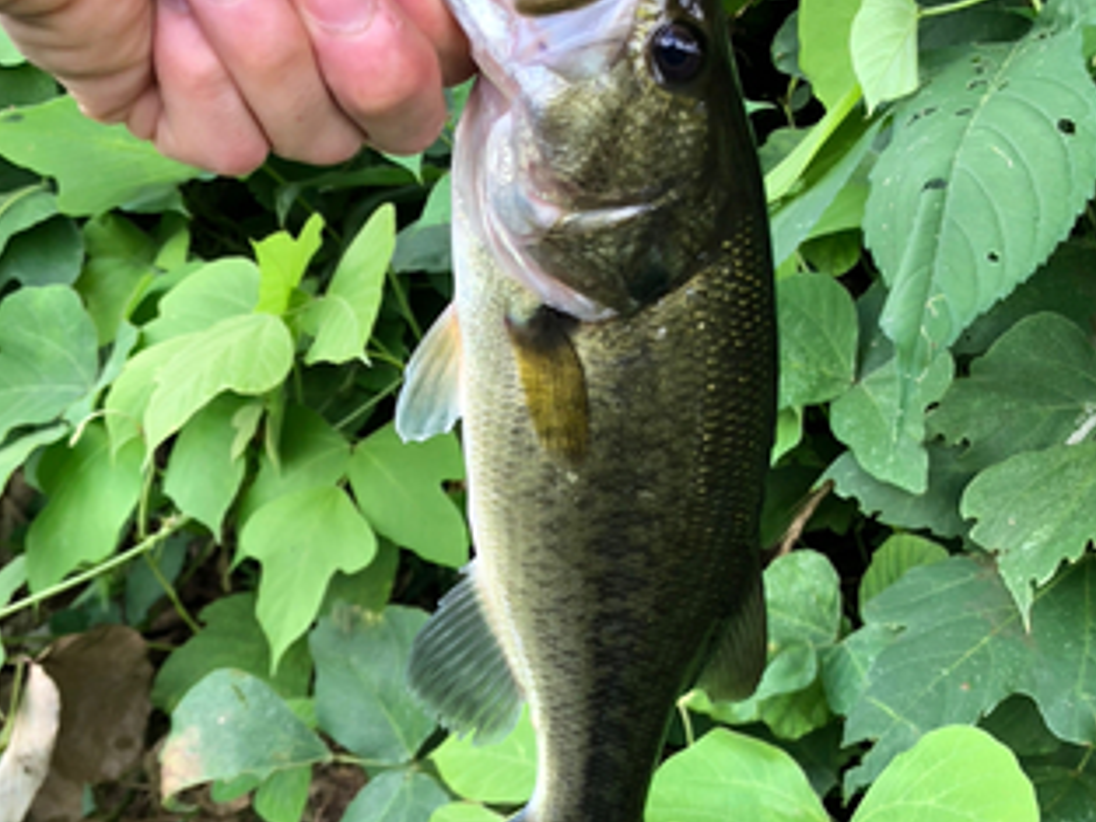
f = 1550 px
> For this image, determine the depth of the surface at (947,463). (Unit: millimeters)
The surface at (947,463) sits about 509 mm away.
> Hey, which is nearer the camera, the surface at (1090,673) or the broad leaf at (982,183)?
Pretty sure it's the broad leaf at (982,183).
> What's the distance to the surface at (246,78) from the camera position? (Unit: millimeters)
Around 392 mm.
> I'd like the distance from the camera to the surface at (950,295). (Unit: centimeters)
The camera is 37.5 cm from the surface at (950,295).
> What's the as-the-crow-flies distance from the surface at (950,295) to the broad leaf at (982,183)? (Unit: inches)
It's about 1.2 in.
